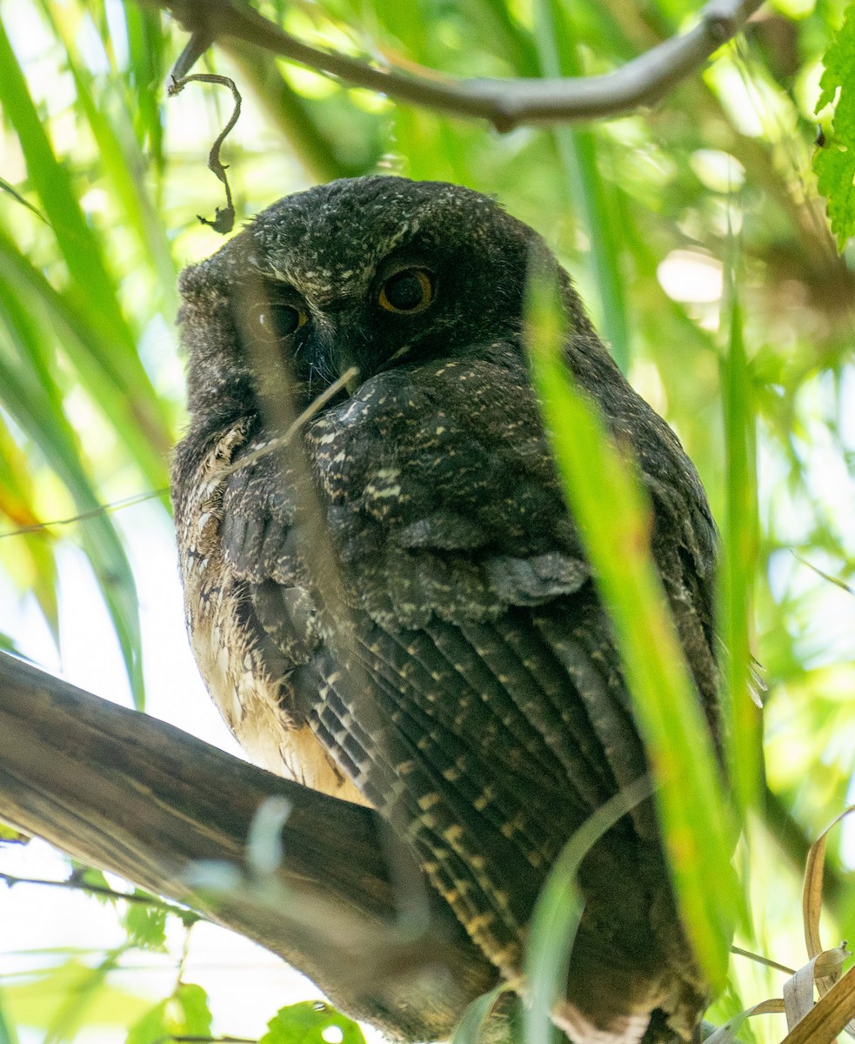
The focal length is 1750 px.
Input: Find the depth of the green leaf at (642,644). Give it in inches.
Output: 12.9
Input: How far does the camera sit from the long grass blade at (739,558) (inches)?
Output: 14.7
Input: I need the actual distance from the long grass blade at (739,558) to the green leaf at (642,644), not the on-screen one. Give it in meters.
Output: 0.054
